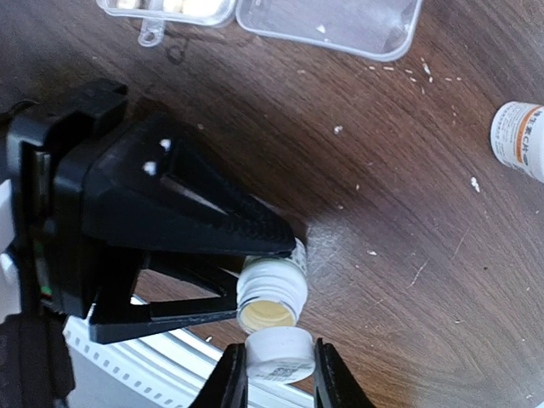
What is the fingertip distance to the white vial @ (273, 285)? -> 27 millimetres
